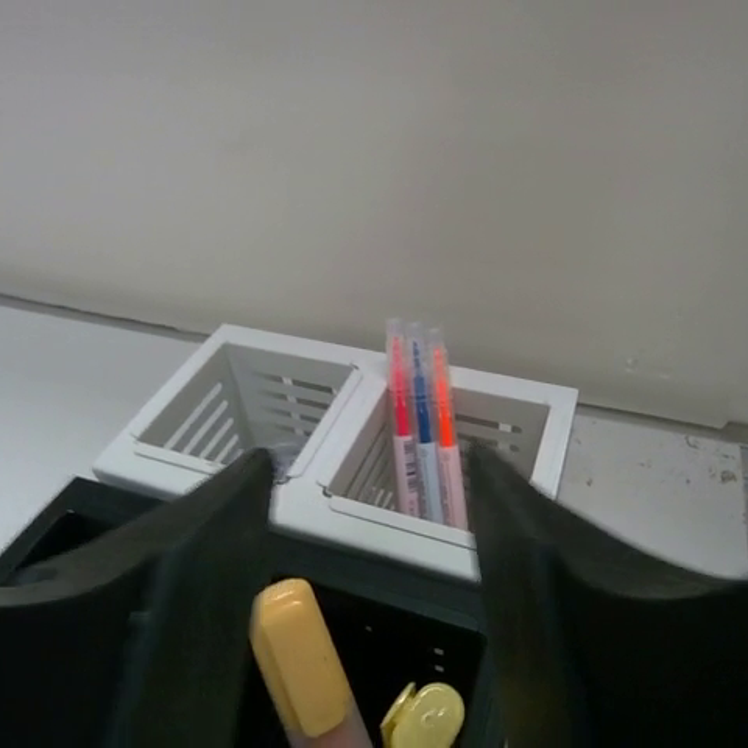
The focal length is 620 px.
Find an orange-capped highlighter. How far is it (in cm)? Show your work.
Location: (301, 669)
Opposite edges: (266, 687), (339, 659)
Apparent size = √((339 − 266)² + (687 − 659)²) = 78 px
True size ≈ 2.4 cm
Distance = focal length × true size / apparent size = 620 × 2.4 / 78 = 19.1 cm
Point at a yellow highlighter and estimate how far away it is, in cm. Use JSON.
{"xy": [437, 720], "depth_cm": 17.7}
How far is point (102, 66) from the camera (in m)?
0.433
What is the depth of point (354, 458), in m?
0.262
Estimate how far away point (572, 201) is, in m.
0.381
